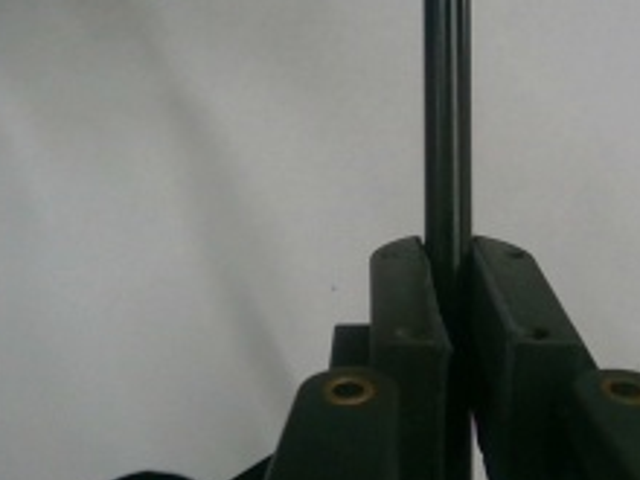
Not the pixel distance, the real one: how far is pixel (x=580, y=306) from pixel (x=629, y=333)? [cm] Roughly 1.7 centimeters.
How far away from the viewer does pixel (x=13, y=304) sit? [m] Roughly 0.186 meters.
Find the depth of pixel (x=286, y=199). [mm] Roughly 209 millimeters.
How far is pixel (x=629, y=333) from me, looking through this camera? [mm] Roughly 185 millimeters.
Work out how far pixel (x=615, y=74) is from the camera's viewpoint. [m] Roughly 0.251 meters.
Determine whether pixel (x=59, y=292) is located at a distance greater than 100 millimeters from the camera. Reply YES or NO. YES.
